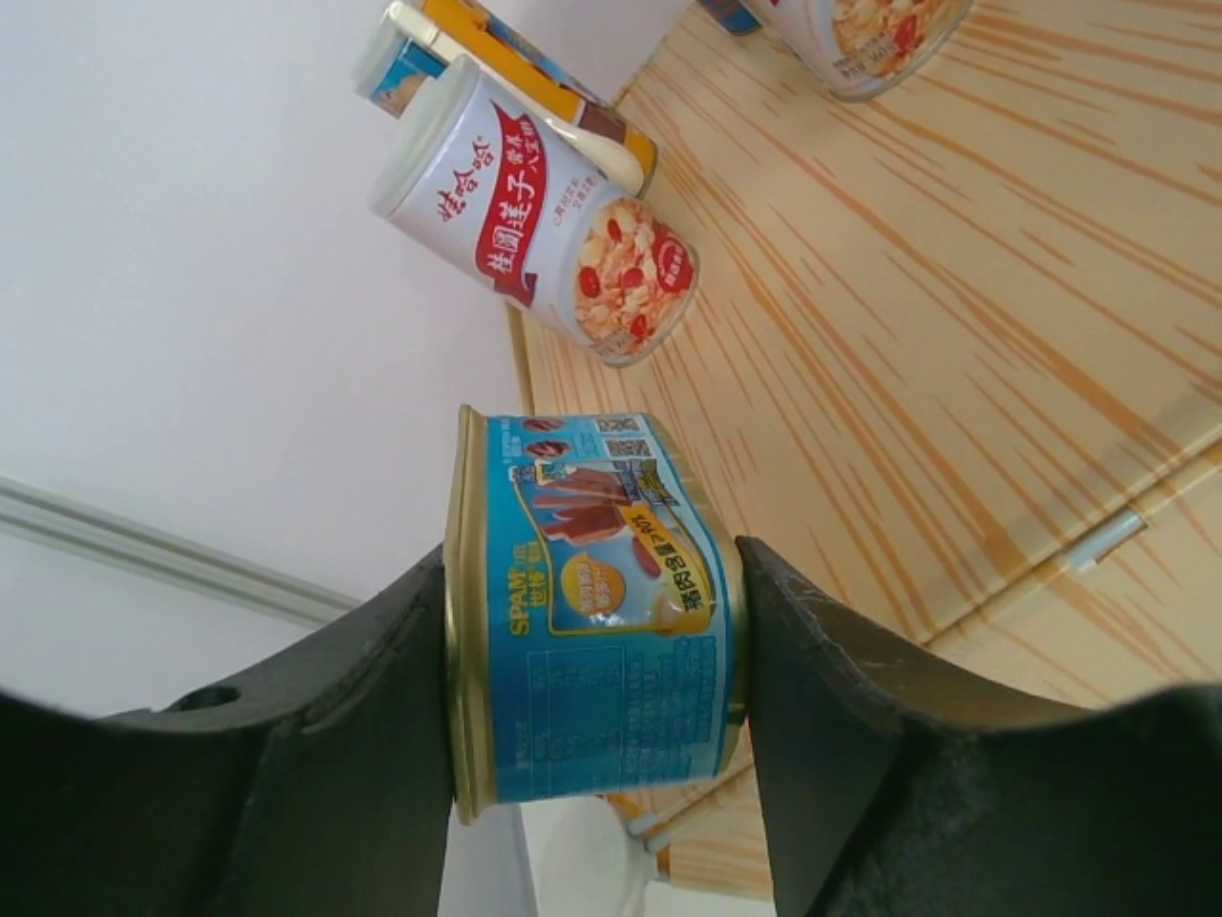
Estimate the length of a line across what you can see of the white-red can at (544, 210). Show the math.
Actual size ~ 6.1 cm
Opposite edges: (485, 282), (587, 158)
Size in pixels = sqrt((587 - 485)**2 + (282 - 158)**2) = 161 px
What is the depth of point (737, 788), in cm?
18.2
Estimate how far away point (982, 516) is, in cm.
16.0
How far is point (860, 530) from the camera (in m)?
0.184
